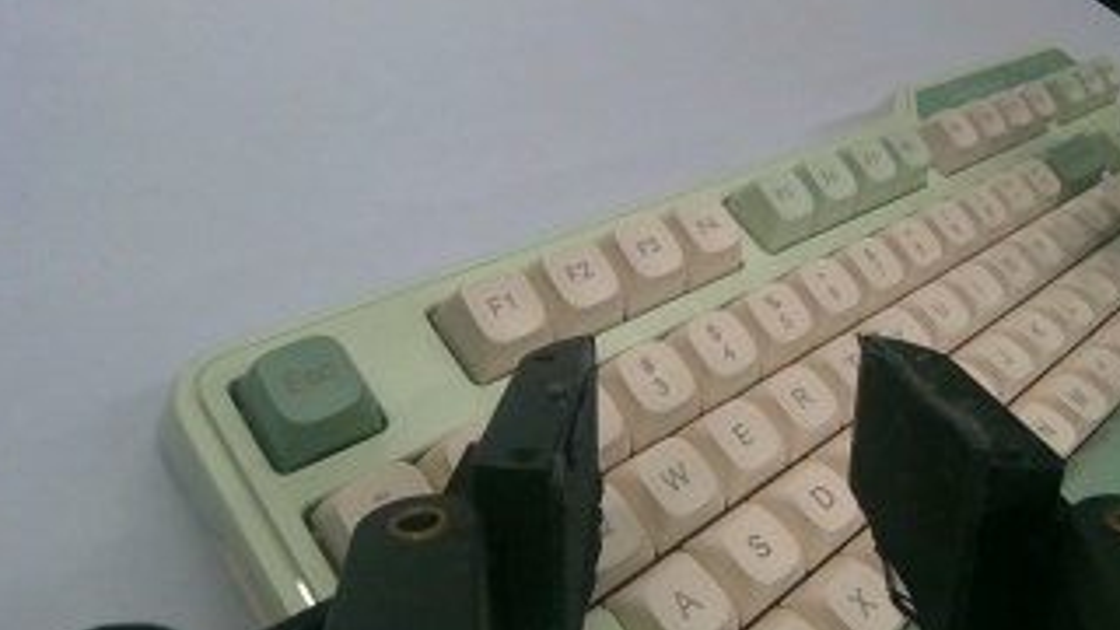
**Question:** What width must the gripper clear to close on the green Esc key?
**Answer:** 0.8 inches

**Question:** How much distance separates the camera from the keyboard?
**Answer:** 8.3 inches

